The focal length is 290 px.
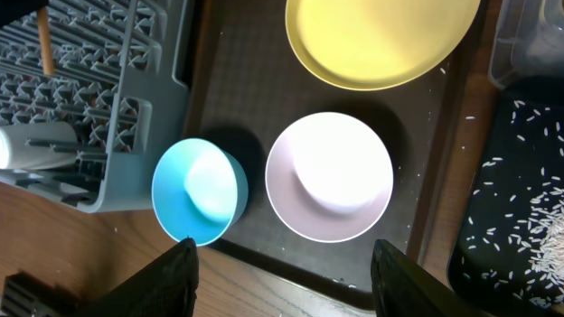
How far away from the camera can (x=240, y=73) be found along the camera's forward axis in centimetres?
36.4

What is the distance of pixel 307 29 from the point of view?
328 mm

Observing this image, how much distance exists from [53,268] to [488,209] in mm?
630

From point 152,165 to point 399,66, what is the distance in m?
0.303

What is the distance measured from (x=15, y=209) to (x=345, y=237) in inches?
24.29

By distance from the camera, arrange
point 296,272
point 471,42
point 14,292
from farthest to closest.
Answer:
point 14,292, point 296,272, point 471,42

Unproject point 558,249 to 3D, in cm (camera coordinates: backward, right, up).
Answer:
(-23.9, 22.5, -7.5)

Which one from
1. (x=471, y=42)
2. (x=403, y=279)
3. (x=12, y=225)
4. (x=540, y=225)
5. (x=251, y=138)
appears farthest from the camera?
(x=12, y=225)

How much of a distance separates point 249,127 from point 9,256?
546 mm

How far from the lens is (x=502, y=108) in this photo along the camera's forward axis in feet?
0.851

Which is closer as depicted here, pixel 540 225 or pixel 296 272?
pixel 540 225

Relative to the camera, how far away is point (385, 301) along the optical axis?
0.085m

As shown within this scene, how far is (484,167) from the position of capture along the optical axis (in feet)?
0.861

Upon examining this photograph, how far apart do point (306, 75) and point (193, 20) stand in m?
0.182

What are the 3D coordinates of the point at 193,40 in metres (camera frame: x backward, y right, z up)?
(-0.389, -0.118, 0.158)

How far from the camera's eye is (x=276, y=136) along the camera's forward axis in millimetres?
342

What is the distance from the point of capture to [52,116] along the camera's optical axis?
1.573ft

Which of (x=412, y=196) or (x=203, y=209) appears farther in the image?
(x=203, y=209)

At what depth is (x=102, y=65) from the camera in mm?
387

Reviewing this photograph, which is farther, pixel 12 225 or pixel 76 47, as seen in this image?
pixel 12 225

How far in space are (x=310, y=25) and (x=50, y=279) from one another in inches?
22.75

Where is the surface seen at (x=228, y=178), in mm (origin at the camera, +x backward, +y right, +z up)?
(-361, -66, -24)

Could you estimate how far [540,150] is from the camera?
0.248 meters
